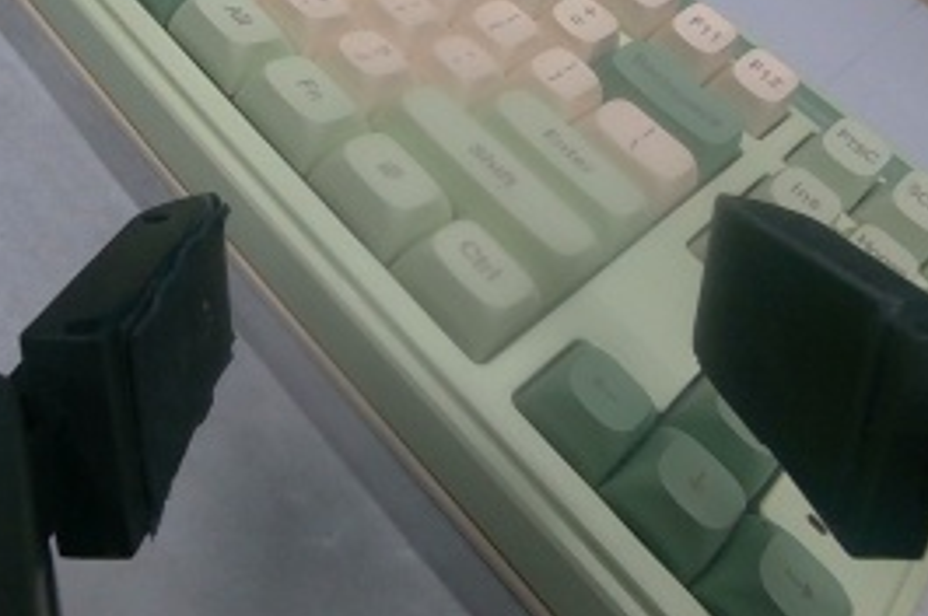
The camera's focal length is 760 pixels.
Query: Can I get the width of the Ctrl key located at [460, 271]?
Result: 0.022 m
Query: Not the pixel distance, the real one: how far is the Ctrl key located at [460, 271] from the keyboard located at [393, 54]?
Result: 0.053 m
